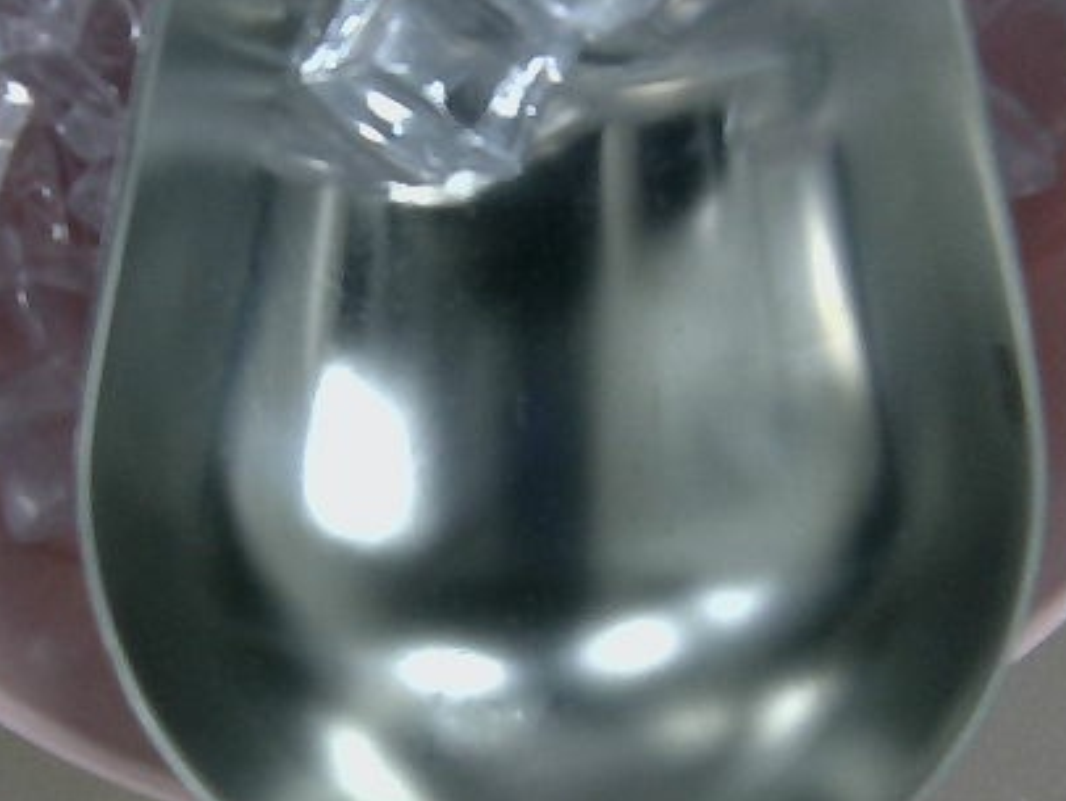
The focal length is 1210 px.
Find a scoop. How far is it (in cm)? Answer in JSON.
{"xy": [557, 529], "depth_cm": 13.9}
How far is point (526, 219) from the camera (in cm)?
14.7
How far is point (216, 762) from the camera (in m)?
0.125
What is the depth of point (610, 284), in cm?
14.6
